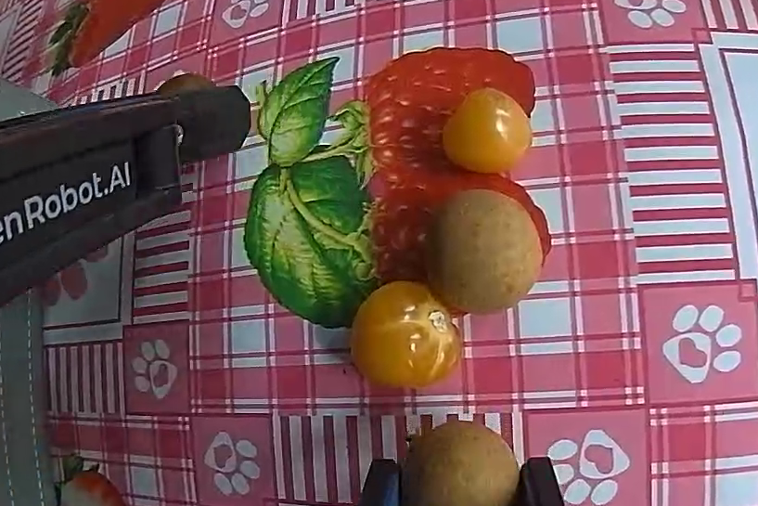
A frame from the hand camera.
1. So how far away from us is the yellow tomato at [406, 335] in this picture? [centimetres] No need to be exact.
12 cm
